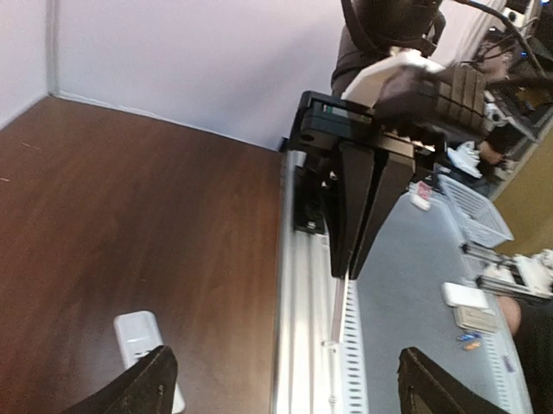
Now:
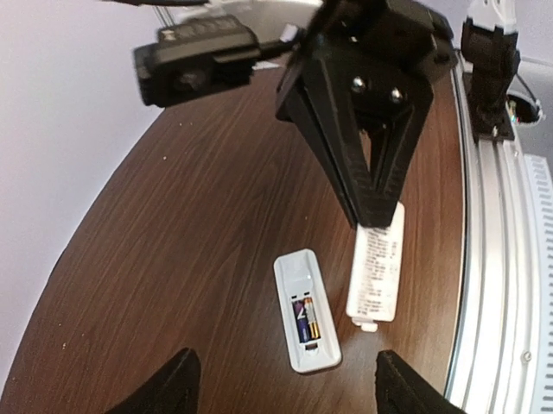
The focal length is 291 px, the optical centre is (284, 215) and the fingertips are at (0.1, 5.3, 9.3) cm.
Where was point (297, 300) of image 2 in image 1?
[141, 357]
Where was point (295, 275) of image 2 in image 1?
[136, 334]
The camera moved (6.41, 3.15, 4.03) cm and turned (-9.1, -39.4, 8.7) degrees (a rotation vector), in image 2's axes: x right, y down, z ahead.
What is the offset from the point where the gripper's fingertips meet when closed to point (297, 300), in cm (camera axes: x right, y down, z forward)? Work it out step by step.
Match in image 1: (141, 357)
Lens distortion: too large to triangulate
Depth by eye ≈ 28.7 cm
Right of the camera ≈ 1.4 cm
Down from the camera ≈ 8.6 cm
From the fingertips = (right, down, depth) - fingertips = (1.4, 8.6, 28.7) - (0.1, 5.3, 9.3) = (1.3, 3.3, 19.4) cm
Between the fingers? no
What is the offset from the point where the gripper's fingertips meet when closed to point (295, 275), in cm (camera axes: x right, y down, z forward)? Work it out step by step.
Match in image 1: (136, 334)
Lens distortion: too large to triangulate
Depth by eye ≈ 30.6 cm
Right of the camera = (x - centre x) * depth / focal length = (295 - 284) * 30.6 / 291 = 1.2 cm
Down from the camera = (y - centre y) * depth / focal length = (275 - 215) * 30.6 / 291 = 6.3 cm
From the fingertips = (right, down, depth) - fingertips = (1.2, 6.3, 30.6) - (0.1, 5.3, 9.3) = (1.1, 1.0, 21.3) cm
Between the fingers? no
